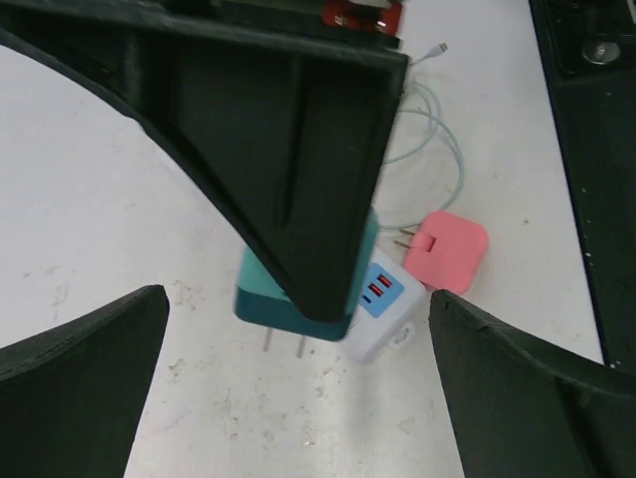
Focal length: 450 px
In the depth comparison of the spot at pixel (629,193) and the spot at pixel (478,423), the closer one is the spot at pixel (478,423).
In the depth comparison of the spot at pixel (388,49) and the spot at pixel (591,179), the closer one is the spot at pixel (388,49).
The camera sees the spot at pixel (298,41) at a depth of 0.094 metres.
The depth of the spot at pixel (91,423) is 0.099 metres.
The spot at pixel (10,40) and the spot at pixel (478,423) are 0.137 metres apart.
